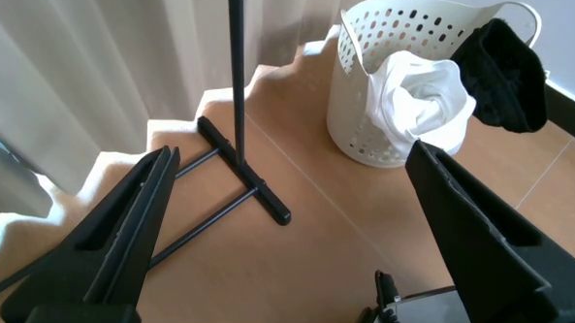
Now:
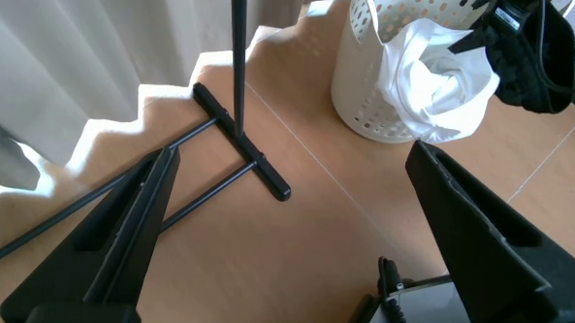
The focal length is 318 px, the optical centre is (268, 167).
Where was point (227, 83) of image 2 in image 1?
[229, 116]
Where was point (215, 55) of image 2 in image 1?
[218, 92]
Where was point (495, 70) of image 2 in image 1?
[470, 93]
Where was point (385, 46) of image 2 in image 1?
[370, 76]
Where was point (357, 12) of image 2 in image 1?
[344, 47]
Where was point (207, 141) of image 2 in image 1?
[211, 169]
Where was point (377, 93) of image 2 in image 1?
[367, 119]
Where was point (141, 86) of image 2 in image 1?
[149, 122]
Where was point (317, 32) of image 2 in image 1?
[312, 69]
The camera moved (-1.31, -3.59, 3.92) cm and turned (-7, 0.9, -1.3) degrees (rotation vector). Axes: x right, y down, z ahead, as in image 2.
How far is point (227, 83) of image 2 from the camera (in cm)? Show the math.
Match in image 1: (229, 116)
Lens distortion: small
Without the rotation = (229, 116) rotated by (7, -0.9, 1.3) degrees = (224, 74)
Parallax in y = 74 − 83 = -9 px, too small to triangulate
Depth ≈ 93.9 cm
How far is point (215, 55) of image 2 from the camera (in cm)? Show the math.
Match in image 1: (218, 92)
Lens distortion: small
Without the rotation = (218, 92) rotated by (7, -0.9, 1.3) degrees = (213, 48)
Parallax in y = 48 − 55 = -7 px, too small to triangulate
Depth ≈ 94.9 cm
